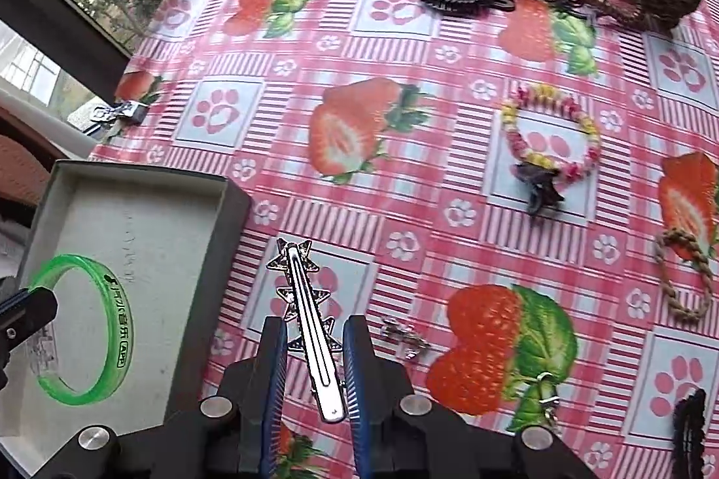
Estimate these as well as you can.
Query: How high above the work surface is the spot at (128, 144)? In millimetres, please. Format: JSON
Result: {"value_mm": 0}
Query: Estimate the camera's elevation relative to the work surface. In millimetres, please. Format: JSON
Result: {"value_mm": 238}
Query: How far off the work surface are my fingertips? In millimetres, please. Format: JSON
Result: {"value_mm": 111}
